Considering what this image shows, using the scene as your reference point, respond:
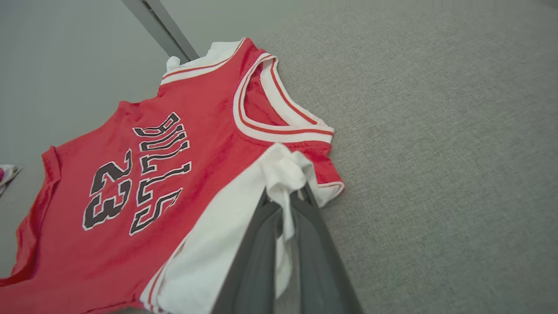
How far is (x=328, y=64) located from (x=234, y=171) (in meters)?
0.162

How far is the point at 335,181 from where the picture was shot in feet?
0.553

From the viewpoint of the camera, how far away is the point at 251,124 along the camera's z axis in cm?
22.3

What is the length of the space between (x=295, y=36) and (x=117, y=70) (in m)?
0.620

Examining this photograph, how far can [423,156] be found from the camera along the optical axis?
0.161 m

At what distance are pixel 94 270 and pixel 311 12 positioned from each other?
0.435m

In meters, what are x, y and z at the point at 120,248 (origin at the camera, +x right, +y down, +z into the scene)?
(-0.153, 0.090, 0.204)

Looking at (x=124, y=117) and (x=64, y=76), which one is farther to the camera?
(x=64, y=76)

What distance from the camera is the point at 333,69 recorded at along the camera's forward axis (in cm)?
24.0

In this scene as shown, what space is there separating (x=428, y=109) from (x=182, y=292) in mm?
225

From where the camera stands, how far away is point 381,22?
26.2 centimetres

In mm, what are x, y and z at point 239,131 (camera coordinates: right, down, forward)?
(-40, -26, 224)

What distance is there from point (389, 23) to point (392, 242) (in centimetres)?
25.3

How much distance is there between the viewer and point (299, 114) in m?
0.214

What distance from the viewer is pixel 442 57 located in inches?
7.95

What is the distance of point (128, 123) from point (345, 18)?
33.9cm

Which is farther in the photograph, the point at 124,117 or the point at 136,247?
the point at 124,117

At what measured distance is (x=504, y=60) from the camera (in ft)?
0.591

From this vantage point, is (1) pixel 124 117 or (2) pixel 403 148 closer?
(2) pixel 403 148

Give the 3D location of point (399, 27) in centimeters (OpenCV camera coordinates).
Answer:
(14.1, -15.0, 24.6)

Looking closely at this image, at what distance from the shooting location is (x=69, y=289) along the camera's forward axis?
0.200m

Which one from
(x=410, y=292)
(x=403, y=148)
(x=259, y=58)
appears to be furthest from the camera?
(x=259, y=58)

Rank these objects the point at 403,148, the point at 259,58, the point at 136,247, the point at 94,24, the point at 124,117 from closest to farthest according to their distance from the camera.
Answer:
the point at 403,148
the point at 136,247
the point at 259,58
the point at 124,117
the point at 94,24
